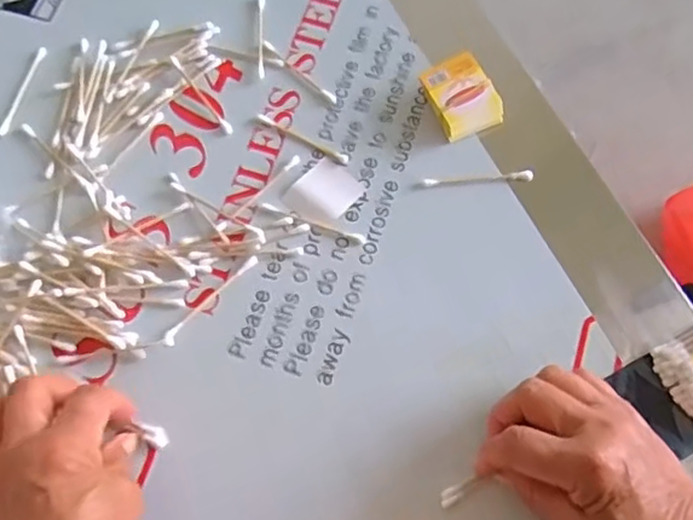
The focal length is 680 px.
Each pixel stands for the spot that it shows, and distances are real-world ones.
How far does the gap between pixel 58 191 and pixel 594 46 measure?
30.86 inches

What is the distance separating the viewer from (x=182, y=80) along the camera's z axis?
19.35 inches

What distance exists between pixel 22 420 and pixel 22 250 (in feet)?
0.430

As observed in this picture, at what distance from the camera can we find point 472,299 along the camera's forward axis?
424 millimetres

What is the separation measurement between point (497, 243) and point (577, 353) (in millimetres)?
85

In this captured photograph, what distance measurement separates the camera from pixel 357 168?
1.505ft

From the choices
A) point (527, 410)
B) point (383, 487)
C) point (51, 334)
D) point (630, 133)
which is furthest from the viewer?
point (630, 133)

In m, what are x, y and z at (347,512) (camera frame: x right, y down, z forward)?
(0.002, 0.148, 0.406)

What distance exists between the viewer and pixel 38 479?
339mm

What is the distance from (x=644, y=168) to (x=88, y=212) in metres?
0.743

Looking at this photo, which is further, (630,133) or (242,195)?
(630,133)

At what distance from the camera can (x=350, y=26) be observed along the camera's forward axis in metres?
0.496

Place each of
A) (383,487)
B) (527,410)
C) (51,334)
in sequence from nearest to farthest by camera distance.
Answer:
(527,410) < (383,487) < (51,334)

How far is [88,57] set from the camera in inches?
20.01

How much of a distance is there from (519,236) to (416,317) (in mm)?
85

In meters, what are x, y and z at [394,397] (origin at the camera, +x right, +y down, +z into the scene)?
(0.030, 0.083, 0.412)

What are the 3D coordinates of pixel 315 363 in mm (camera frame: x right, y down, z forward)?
(-18, 63, 423)

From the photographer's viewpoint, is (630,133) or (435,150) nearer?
(435,150)

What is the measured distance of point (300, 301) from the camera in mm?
435

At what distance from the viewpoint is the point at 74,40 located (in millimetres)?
520

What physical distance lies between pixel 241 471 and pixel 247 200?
0.562 ft

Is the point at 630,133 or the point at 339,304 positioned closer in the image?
the point at 339,304

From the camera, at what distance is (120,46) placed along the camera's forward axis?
50.7 cm
